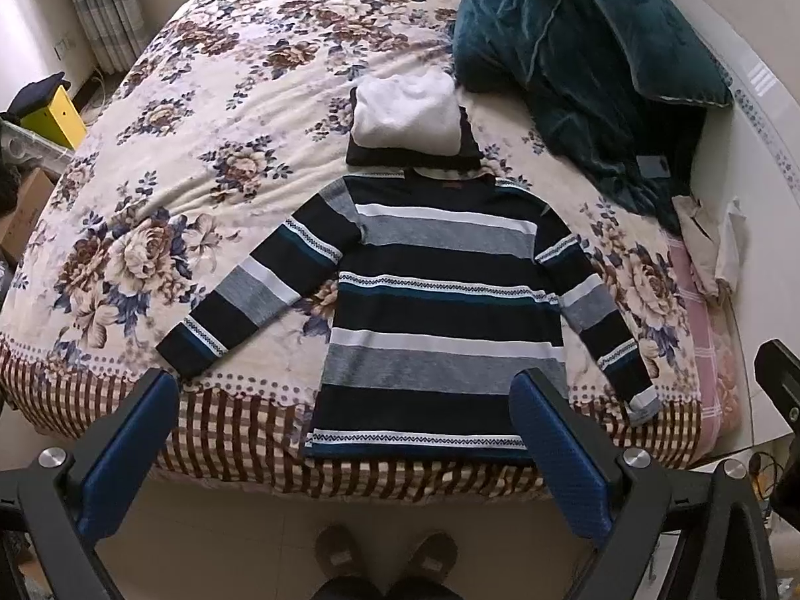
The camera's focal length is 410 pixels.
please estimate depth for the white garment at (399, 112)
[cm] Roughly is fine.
The camera is 86 centimeters from the white garment at (399, 112).
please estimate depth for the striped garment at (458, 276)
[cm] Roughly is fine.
The camera is 74 centimeters from the striped garment at (458, 276).
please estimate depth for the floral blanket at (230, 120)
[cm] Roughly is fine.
The camera is 101 centimeters from the floral blanket at (230, 120).
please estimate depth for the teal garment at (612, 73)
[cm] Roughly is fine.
The camera is 88 centimeters from the teal garment at (612, 73).
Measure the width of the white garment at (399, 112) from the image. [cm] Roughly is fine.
About 23 centimeters.
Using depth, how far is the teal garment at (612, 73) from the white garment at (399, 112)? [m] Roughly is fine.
Somewhere around 0.65 meters.
